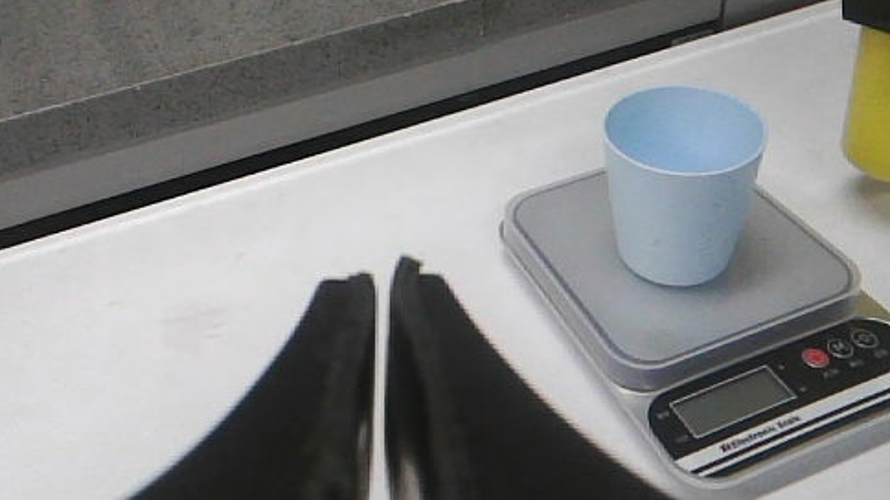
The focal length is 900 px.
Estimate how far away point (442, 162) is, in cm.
64.0
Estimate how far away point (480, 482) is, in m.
0.069
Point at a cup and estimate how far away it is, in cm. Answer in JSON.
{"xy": [681, 181], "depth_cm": 41.1}
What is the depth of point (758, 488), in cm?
40.5
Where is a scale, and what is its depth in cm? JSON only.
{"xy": [760, 397], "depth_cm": 42.2}
